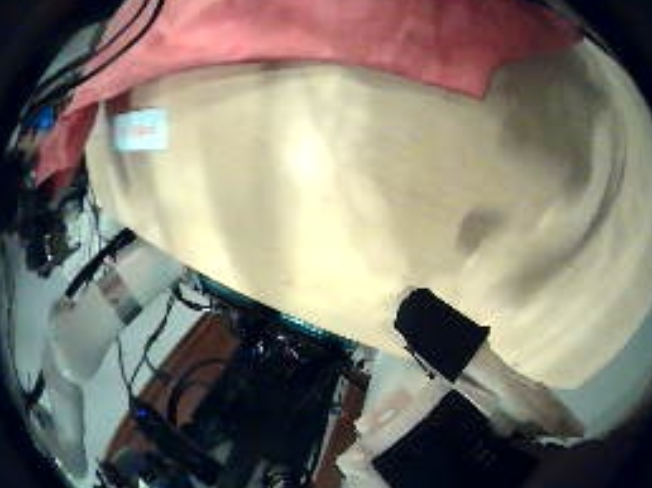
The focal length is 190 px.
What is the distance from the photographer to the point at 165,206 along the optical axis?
0.606ft

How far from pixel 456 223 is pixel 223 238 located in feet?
0.615

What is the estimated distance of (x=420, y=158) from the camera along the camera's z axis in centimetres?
8.5

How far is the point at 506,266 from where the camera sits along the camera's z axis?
0.090 m

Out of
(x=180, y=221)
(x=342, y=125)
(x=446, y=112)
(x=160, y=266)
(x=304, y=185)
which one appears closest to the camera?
(x=446, y=112)

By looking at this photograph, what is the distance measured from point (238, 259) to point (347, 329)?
0.420 ft

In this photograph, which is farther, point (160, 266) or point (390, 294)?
point (160, 266)

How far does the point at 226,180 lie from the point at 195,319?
1.800 meters

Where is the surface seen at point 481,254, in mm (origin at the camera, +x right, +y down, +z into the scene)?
(94, 4, 94)

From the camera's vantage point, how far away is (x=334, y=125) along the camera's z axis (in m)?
0.092

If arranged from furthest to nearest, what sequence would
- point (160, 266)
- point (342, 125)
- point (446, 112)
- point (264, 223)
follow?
point (160, 266) > point (264, 223) > point (342, 125) > point (446, 112)

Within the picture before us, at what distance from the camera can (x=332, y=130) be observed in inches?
3.70

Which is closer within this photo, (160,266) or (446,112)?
(446,112)

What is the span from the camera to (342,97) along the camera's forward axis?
83 mm

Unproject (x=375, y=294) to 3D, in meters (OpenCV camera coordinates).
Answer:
(0.038, 0.038, 0.140)

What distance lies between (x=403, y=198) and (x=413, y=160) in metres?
0.021

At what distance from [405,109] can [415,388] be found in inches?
8.94

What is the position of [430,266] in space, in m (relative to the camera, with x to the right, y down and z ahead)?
(0.067, 0.014, 0.112)

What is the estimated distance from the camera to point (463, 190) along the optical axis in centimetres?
8.4

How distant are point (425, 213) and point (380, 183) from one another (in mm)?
30

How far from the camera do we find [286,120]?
0.098 metres

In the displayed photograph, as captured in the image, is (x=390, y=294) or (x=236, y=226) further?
(x=236, y=226)

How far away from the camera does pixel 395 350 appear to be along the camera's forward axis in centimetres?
16.7
